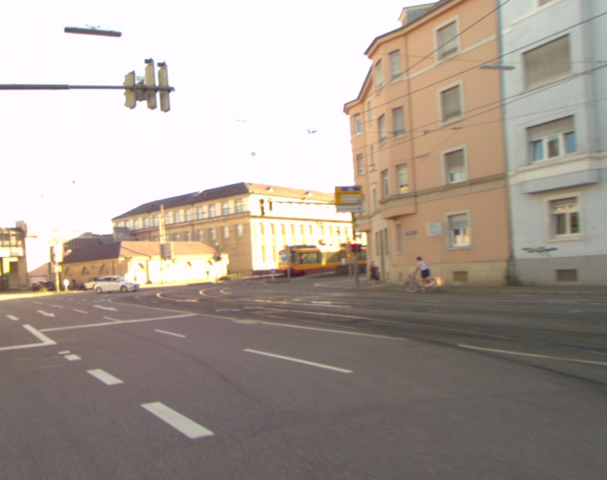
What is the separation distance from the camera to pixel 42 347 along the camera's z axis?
12.0m

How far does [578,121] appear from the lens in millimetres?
26090

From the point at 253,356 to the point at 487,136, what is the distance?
2319 centimetres

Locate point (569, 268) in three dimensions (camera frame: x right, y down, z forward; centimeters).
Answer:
(1078, 139, 2685)

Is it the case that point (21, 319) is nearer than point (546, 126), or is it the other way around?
point (21, 319)

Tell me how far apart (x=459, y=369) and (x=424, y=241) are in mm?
24852

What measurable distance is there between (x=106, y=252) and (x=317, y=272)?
27812mm

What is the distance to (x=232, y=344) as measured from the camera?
11694mm

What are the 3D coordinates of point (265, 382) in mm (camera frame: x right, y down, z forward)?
(-631, 2117, 7728)

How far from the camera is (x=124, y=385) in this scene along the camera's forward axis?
7564 mm

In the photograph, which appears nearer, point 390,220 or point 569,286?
point 569,286

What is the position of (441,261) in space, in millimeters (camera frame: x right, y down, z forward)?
(6892, 1313, 32073)

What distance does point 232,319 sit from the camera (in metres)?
17.0

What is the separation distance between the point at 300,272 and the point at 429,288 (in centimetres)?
3447

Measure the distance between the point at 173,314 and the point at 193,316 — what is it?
1.35 meters

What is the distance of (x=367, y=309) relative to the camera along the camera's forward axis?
19313mm

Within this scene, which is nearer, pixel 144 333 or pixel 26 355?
pixel 26 355

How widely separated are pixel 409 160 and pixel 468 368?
26025 millimetres

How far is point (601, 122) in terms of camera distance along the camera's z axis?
26.0 metres

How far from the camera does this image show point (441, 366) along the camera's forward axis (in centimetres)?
881

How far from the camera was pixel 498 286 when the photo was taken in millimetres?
29432

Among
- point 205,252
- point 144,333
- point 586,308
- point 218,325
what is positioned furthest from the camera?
point 205,252

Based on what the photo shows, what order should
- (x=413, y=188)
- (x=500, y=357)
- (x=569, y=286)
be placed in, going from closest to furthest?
(x=500, y=357) < (x=569, y=286) < (x=413, y=188)
